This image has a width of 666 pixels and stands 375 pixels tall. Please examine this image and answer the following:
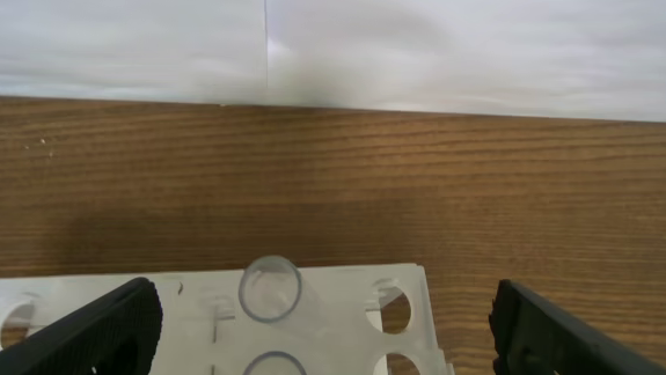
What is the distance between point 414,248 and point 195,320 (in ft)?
0.505

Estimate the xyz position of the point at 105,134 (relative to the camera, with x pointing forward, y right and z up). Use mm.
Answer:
(257, -156, 36)

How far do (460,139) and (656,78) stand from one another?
145 mm

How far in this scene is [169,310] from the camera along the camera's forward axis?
126 millimetres

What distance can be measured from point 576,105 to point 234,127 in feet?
0.875

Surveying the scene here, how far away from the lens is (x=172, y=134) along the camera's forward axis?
0.263 metres

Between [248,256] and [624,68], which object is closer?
[248,256]

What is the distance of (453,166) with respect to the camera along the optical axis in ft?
0.912

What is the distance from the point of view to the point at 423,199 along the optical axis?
0.262m

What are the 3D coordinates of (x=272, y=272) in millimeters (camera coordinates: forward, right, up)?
(136, -22, -31)

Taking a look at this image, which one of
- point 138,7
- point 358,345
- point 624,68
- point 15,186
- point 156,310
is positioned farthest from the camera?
point 624,68

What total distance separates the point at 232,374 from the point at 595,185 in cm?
28.8

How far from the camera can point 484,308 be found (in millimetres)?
232

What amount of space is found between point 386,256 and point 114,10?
8.49 inches

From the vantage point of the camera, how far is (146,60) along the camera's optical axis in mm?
244

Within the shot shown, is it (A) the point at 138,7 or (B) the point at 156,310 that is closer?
(B) the point at 156,310

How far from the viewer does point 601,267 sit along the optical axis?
0.829 feet

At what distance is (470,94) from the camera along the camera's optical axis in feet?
0.935

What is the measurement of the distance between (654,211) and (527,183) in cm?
9.7

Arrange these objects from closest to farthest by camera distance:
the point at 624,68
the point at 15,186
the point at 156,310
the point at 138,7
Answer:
the point at 156,310, the point at 138,7, the point at 15,186, the point at 624,68

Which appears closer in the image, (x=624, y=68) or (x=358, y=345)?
(x=358, y=345)

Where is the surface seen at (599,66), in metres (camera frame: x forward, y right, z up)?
(0.264, 0.186, 0.084)

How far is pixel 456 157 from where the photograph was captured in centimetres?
28.2
